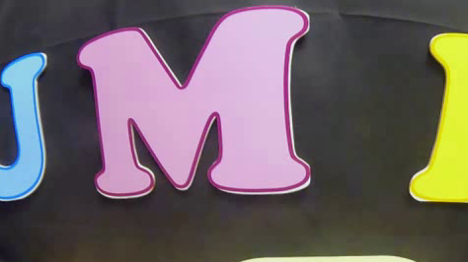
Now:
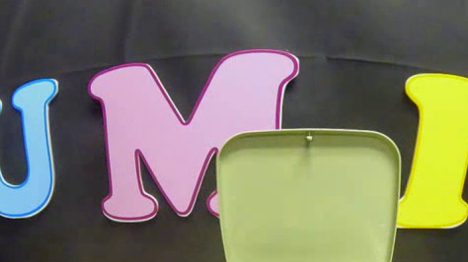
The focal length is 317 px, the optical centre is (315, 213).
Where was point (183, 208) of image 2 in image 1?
[181, 180]
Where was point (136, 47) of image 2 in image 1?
[128, 13]
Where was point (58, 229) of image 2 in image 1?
[53, 210]
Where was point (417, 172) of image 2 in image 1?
[442, 141]
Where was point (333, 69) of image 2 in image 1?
[347, 26]
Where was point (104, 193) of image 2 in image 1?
[97, 168]
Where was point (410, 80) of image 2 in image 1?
[435, 39]
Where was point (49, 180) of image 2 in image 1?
[41, 158]
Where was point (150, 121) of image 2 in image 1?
[144, 88]
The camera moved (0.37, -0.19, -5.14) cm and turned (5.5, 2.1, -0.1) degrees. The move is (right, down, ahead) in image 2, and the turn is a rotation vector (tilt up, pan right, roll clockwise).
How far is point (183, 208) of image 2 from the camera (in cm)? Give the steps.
In image 1: (181, 180)
Lens distortion: too large to triangulate
Estimated depth ≈ 48.5 cm
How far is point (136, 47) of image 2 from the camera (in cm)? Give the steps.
In image 1: (128, 13)
Lens distortion: too large to triangulate
Estimated depth ≈ 37.4 cm
